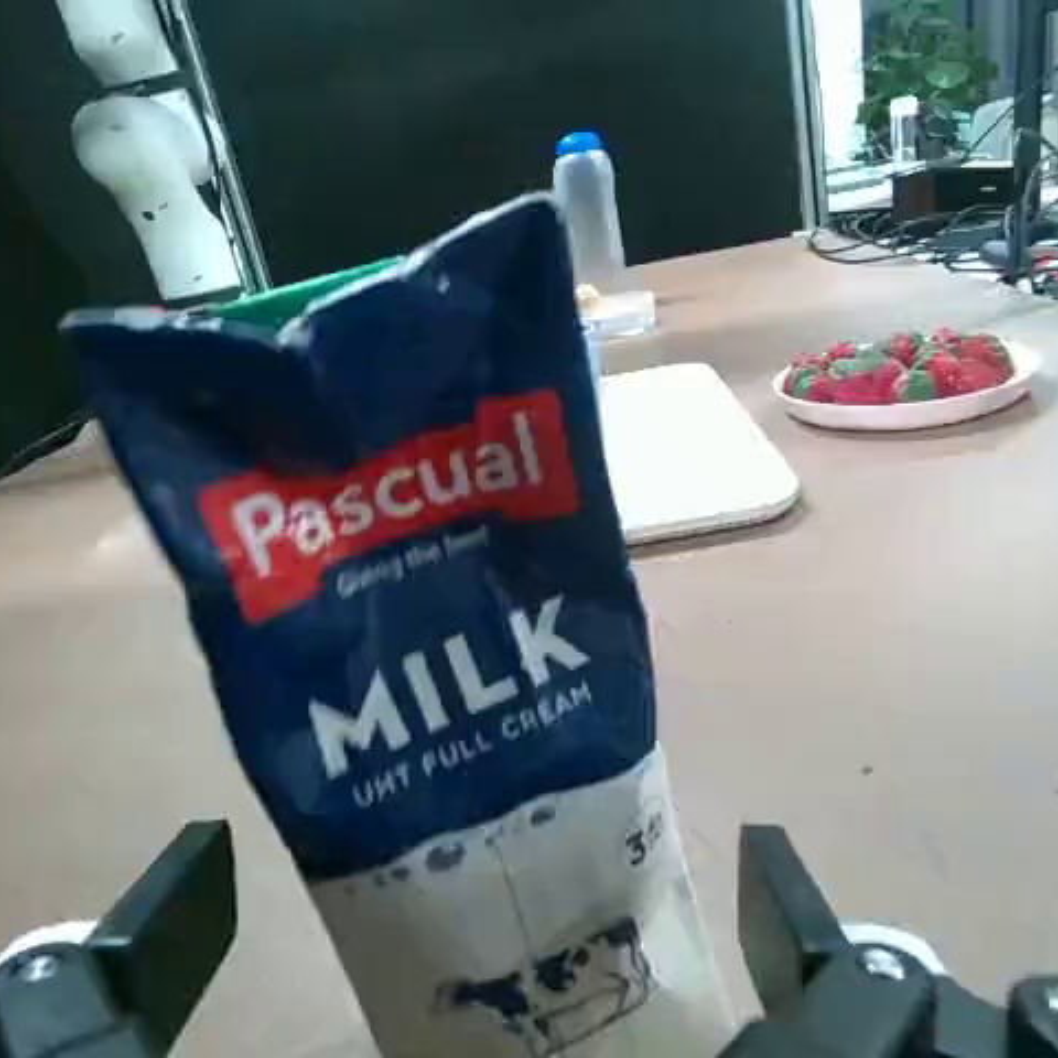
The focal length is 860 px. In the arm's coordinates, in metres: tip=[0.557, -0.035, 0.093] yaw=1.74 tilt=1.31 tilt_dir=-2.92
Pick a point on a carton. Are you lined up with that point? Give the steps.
Carton: at (439, 660)
Where the gripper would land, going straight down: (493, 831)
Gap right in the image ≈ 0.001 m
Gap up in the image ≈ -0.011 m (as if seen from straight overhead; perspective puts the point's pixel above the landing spot)
Image right, in the arm's axes = (cos(yaw), sin(yaw)) = (cos(1.74), sin(1.74)) = (-0.168, 0.986)
Image up, in the arm's axes = (-sin(yaw), cos(yaw)) = (-0.986, -0.168)
Move = gap right × image right + gap up × image up = 0.001 × (-0.168, 0.986) + (-0.011) × (-0.986, -0.168) = (0.011, 0.003) m
New position = tip + move = (0.557, -0.035) + (0.011, 0.003) = (0.568, -0.032) m
Length of the move = √(0.011² + 0.003²) = 0.011 m
Lined up (within 0.02 m)? 0.011 < 0.02, so yes
